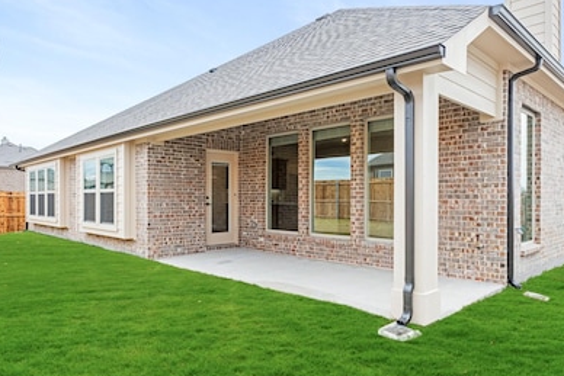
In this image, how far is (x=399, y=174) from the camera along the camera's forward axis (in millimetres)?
4425

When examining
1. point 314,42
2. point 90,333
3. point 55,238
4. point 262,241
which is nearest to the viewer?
point 90,333

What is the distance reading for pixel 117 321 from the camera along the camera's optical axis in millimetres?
4615

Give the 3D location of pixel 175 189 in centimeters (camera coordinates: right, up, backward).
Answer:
(-223, -4, -912)

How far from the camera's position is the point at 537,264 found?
21.9 ft

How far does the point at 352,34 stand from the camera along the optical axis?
7072mm

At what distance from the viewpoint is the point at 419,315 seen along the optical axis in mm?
4354

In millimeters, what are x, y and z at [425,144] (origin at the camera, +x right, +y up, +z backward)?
(1440, 435, -4358)

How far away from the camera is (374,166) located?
24.2ft

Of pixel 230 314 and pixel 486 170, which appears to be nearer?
pixel 230 314

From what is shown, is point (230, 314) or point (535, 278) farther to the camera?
point (535, 278)

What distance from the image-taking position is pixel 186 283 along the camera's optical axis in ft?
21.1

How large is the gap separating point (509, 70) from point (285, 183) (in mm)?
4610

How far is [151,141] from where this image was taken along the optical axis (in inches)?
348

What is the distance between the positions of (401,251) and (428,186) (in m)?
0.72

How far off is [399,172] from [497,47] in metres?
2.37

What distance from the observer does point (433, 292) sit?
443 centimetres

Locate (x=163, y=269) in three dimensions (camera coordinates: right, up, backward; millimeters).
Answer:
(-2079, -1438, -7647)

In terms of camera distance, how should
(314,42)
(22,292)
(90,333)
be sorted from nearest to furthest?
(90,333) → (22,292) → (314,42)

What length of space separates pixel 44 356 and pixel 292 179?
5.96 metres

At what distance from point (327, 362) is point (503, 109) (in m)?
4.39

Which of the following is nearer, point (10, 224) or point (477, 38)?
point (477, 38)

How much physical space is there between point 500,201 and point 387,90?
246cm
